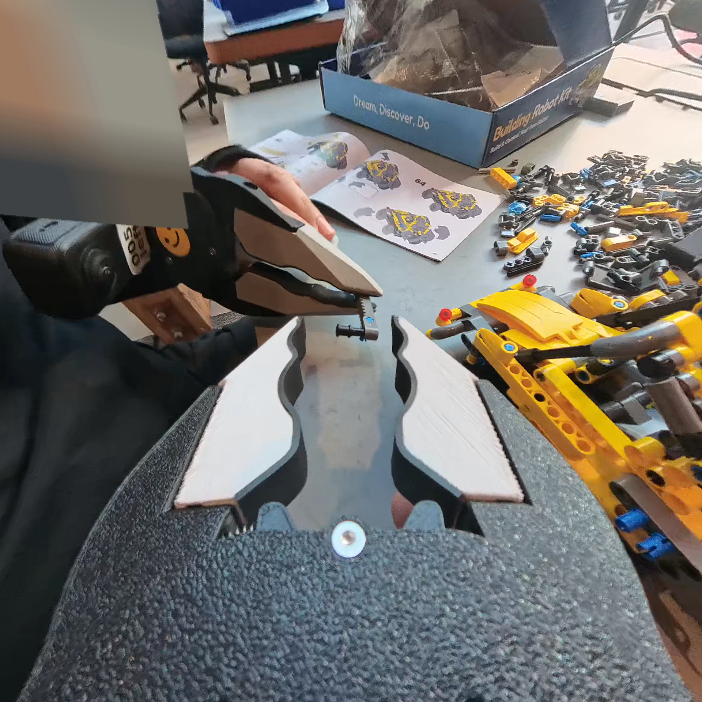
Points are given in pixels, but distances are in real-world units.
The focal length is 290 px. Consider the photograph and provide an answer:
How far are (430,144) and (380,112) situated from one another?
0.315 ft

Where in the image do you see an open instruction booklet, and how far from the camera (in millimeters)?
(399,201), 318 millimeters

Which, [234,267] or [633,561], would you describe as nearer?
[633,561]

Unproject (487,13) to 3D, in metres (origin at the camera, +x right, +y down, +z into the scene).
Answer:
(0.169, -0.417, 0.364)

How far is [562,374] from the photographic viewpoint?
131 mm

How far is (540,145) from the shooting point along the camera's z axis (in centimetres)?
36.4

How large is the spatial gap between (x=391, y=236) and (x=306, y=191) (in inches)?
4.97

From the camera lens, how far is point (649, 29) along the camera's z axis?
1887 mm

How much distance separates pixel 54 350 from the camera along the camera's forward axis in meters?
0.167

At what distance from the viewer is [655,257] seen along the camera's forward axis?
0.760ft

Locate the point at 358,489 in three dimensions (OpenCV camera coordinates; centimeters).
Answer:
(0.4, 7.6, 16.3)

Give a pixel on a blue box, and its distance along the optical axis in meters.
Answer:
(456, 110), 0.325 meters

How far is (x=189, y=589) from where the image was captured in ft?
0.149

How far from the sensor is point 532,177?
0.312m

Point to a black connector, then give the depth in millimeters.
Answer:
(355,332), 166 millimeters

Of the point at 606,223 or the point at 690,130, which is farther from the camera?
the point at 690,130

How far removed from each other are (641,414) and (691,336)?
5.1 cm

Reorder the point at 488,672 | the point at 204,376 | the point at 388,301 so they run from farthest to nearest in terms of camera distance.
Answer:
the point at 204,376 > the point at 388,301 > the point at 488,672

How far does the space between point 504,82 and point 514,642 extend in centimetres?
46.0

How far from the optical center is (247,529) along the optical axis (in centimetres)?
6.6

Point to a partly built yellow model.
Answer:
[569,361]
